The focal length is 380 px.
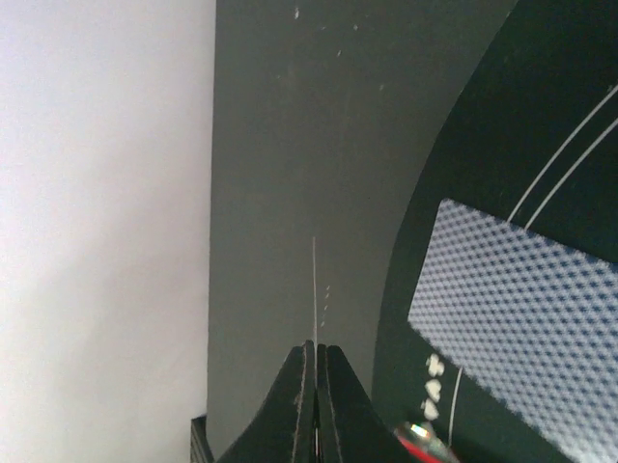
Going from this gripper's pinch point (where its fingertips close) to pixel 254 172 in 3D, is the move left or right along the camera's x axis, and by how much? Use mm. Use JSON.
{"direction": "left", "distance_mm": 48}

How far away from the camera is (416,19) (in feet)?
0.550

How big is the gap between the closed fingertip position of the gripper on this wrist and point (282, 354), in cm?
22.4

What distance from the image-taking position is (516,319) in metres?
0.134

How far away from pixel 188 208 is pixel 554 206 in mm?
466

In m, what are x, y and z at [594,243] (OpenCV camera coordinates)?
(0.087, 0.003, 0.112)

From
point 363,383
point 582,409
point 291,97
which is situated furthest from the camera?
point 291,97

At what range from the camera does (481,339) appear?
0.146 metres

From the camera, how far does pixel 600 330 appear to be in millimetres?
111

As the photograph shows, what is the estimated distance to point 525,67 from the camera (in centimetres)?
12.7

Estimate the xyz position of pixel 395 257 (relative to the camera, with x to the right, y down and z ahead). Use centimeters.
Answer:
(4.5, 1.2, 18.7)

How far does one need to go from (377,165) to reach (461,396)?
11.4 cm

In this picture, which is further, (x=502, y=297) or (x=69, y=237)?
(x=69, y=237)

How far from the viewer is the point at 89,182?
453mm

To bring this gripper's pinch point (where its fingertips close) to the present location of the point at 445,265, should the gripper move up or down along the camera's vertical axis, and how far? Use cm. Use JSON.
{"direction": "up", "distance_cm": 1.9}

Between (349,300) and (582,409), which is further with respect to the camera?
(349,300)

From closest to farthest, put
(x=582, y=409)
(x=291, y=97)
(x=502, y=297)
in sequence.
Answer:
1. (x=582, y=409)
2. (x=502, y=297)
3. (x=291, y=97)

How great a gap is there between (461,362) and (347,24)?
0.184 meters

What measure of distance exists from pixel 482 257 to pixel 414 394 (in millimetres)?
79

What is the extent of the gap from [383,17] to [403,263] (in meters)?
0.122

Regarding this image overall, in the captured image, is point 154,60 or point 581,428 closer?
point 581,428

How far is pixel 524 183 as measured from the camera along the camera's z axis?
0.129 meters

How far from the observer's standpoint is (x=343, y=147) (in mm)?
221

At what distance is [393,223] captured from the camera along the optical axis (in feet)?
0.615

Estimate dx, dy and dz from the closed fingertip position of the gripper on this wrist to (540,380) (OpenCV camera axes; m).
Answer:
(0.077, 0.017, 0.032)

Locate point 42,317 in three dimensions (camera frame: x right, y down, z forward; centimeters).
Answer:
(-33.2, 10.8, 47.2)

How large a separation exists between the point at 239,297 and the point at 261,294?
58mm
